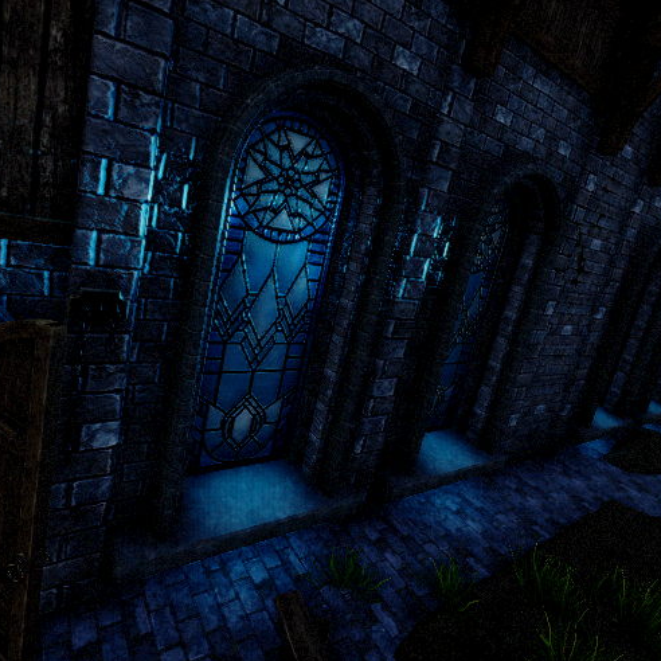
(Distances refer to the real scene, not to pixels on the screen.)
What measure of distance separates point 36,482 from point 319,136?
3.50m

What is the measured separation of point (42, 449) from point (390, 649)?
3.40 meters

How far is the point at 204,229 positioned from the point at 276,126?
133 cm

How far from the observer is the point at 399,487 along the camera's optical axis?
5394mm

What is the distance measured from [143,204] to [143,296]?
27.4 inches

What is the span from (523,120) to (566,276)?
9.17 ft

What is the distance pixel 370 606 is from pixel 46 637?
8.99 ft

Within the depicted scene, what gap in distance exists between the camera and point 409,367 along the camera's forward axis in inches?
209

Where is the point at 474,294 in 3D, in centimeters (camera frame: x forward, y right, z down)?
(617, 212, -53)

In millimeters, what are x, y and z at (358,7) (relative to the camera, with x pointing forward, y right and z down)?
(3392, 232, -2699)

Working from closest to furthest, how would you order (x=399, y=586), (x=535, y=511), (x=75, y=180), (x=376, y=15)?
(x=75, y=180)
(x=376, y=15)
(x=399, y=586)
(x=535, y=511)

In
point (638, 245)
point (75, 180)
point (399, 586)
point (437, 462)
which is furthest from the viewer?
point (638, 245)

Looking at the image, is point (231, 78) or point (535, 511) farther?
point (535, 511)

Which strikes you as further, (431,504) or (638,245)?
(638,245)

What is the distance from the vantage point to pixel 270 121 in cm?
375

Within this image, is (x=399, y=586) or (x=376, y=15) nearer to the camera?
(x=376, y=15)

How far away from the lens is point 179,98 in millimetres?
2977

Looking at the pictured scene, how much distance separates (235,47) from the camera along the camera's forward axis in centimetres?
304

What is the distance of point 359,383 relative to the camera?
4.53m

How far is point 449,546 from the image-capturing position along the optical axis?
547cm

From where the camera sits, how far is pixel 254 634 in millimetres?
3957

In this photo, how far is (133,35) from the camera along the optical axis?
2.66 m

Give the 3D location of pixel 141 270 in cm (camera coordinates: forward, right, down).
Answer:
(327, -141, -46)
